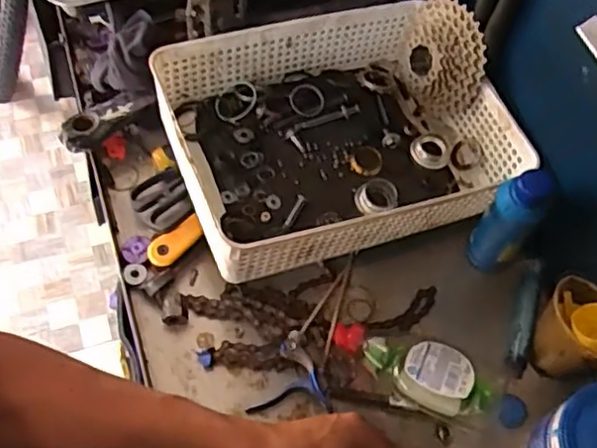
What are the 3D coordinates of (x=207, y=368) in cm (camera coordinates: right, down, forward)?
(-8.9, 14.0, 61.7)

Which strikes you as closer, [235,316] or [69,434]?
[69,434]

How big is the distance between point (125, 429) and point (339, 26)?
479mm

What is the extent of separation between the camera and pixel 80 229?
1603mm

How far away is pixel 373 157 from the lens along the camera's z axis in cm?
68.7

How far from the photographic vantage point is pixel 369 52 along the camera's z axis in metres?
0.75

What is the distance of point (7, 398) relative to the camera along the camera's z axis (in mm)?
409

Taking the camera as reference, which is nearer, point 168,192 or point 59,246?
point 168,192

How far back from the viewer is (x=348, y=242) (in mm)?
604

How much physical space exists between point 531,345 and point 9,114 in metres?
1.57

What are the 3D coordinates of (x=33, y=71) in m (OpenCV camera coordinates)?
(-0.779, -0.446, 1.848)

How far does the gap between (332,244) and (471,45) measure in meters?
0.25

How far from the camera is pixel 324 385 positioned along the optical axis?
0.60 m

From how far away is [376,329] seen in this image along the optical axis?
64.7 centimetres

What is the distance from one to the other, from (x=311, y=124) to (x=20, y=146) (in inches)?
49.91

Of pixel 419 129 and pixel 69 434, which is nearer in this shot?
pixel 69 434

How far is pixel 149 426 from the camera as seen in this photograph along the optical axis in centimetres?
42.6

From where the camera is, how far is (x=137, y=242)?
66.1cm

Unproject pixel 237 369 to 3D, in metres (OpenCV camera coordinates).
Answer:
(-0.060, 0.141, 0.619)

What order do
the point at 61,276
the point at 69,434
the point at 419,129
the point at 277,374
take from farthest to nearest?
the point at 61,276
the point at 419,129
the point at 277,374
the point at 69,434

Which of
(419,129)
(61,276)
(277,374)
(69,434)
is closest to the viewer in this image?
(69,434)

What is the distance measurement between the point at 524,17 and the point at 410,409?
15.01 inches

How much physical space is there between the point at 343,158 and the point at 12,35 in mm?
1290
